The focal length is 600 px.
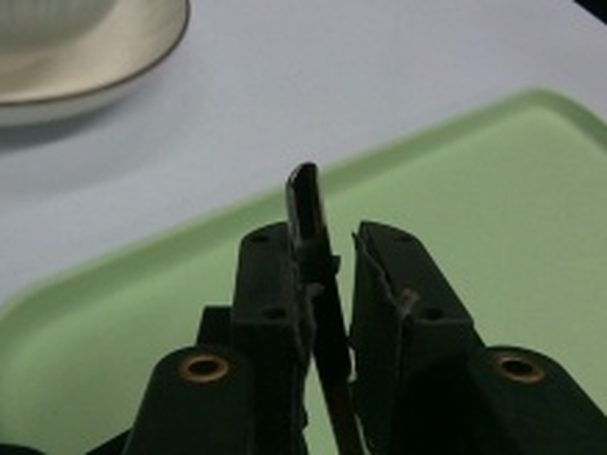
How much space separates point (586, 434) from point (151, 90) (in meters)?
0.238

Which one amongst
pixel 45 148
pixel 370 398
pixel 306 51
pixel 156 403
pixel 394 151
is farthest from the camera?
pixel 306 51

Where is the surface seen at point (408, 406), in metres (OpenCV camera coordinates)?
(0.014, 0.024, 0.079)

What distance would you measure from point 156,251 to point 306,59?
176 mm

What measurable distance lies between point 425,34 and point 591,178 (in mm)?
140

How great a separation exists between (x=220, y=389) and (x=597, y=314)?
0.250 m

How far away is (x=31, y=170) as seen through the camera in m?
0.211

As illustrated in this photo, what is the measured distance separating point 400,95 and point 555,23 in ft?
0.805

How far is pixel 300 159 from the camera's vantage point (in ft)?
0.890

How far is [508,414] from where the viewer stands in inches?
2.53

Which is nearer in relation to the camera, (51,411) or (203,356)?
(203,356)

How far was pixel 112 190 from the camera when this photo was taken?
219 mm

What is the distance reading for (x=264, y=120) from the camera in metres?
0.281

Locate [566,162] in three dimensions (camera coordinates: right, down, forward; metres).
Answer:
(0.151, -0.037, 0.357)

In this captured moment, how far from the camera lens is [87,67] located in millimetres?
241

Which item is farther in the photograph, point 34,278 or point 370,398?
point 34,278

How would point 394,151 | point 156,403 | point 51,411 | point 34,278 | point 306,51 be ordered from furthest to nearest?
1. point 306,51
2. point 394,151
3. point 34,278
4. point 51,411
5. point 156,403

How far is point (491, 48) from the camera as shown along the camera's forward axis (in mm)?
432

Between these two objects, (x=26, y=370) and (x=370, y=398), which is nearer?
(x=370, y=398)

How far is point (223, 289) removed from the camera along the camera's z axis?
202 millimetres

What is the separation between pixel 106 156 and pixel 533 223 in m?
0.204

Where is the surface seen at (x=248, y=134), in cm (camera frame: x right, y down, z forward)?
(-2.5, -4.1, 26.9)

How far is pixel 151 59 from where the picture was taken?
23.6 cm
